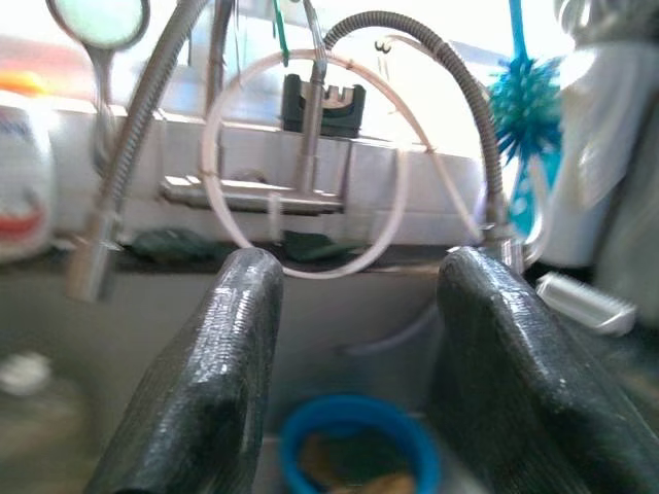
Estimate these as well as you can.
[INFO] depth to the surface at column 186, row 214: 16.0in
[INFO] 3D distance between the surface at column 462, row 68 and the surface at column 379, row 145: 6.5in
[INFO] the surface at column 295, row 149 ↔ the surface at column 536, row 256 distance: 10.2in
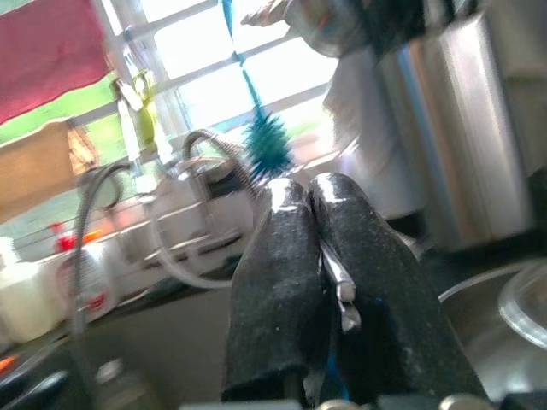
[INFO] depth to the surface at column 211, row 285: 21.8in
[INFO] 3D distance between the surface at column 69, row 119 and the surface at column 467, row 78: 25.6in
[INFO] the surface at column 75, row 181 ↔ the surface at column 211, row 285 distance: 13.5in
